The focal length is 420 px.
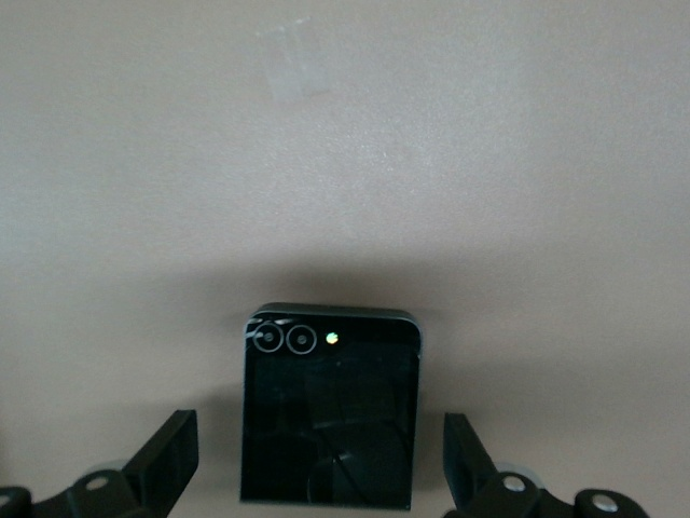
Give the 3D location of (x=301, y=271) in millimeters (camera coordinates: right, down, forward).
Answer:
(-20, 3, 177)

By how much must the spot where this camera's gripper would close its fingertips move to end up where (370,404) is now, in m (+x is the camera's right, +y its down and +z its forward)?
(0.019, -0.008, -0.004)

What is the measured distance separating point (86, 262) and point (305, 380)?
107 mm

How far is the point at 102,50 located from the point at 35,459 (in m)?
0.179

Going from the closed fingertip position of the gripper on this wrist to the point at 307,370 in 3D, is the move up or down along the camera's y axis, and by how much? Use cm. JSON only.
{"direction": "up", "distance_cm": 2.2}

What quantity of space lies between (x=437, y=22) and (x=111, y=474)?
0.190 m

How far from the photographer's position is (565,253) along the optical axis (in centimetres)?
17.6

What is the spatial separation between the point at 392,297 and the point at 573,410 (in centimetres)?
9.5

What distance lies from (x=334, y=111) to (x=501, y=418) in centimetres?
15.0

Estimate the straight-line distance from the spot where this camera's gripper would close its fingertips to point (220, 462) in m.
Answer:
0.058

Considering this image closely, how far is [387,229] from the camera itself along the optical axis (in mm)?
175

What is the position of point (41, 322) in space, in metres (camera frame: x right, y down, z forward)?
(-0.133, 0.025, 0.179)

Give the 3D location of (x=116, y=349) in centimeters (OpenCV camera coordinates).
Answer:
(-10.1, 3.7, 18.0)

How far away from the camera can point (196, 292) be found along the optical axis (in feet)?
0.584

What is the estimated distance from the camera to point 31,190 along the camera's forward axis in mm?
174

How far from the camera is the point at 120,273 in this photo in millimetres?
177

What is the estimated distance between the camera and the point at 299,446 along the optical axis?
16.1 cm

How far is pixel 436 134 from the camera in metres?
0.171

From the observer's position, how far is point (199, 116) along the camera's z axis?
17.0cm

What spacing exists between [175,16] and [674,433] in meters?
0.276

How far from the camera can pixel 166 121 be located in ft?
0.560

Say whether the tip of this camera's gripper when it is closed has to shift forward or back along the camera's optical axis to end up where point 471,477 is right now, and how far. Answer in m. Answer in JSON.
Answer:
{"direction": "back", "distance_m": 0.050}
